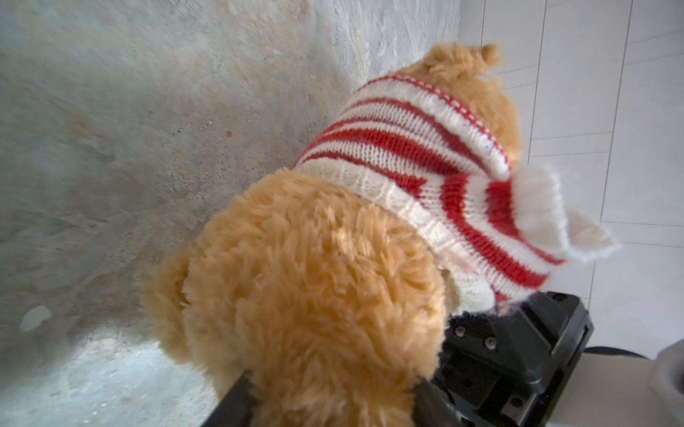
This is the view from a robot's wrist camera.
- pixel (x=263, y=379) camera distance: 6.8 centimetres
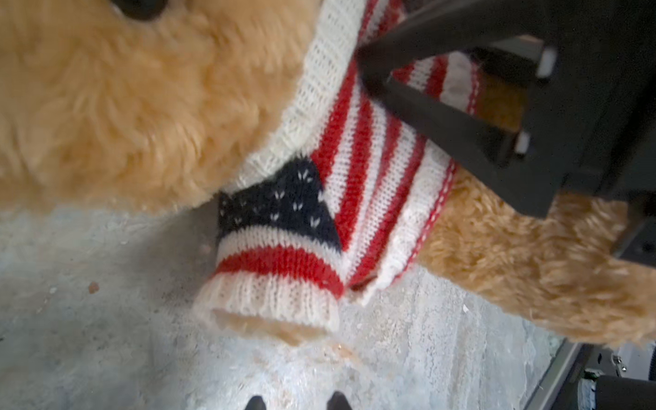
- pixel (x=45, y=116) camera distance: 6.4 centimetres
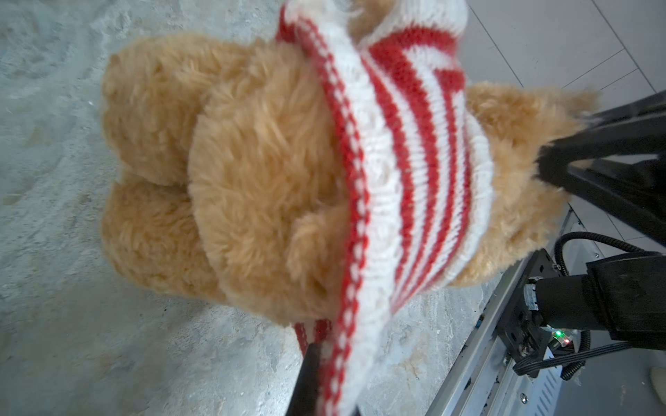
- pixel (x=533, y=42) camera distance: 45.3 centimetres
